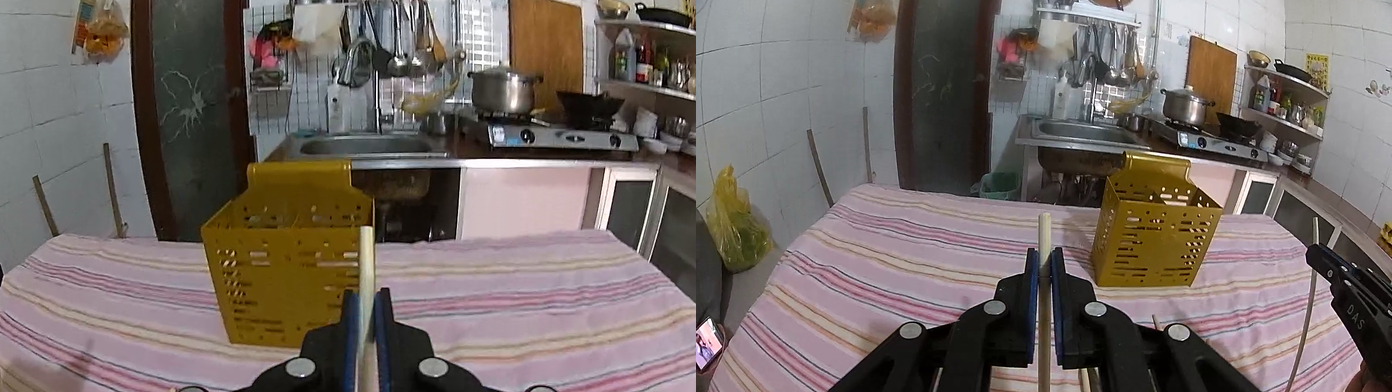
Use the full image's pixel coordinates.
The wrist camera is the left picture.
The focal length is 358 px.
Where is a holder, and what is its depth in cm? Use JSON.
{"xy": [282, 283], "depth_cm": 30.3}
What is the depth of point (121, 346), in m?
0.297
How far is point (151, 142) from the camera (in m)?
1.585
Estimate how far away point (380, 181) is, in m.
1.148
